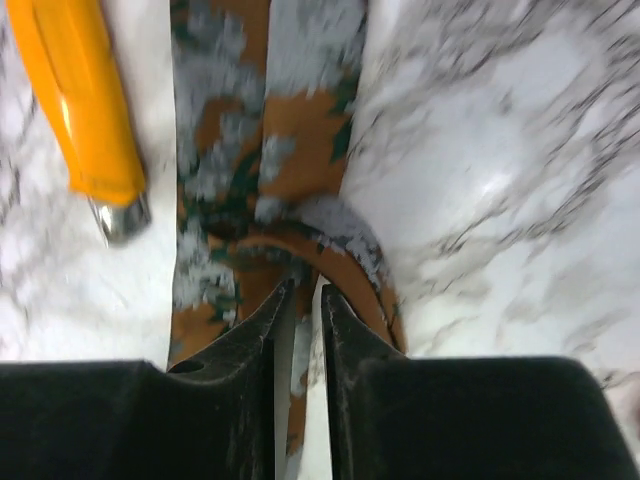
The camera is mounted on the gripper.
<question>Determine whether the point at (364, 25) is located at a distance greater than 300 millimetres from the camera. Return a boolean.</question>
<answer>false</answer>
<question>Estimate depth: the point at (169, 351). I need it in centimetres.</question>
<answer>19.7 centimetres or so.</answer>
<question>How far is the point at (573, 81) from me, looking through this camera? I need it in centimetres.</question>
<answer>I'd estimate 14.7 centimetres.</answer>
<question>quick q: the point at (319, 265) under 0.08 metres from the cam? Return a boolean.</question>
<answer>false</answer>
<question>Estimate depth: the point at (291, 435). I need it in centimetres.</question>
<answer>I'd say 19.8 centimetres.</answer>
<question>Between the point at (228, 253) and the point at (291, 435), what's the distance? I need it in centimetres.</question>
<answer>I'd say 10.3 centimetres.</answer>
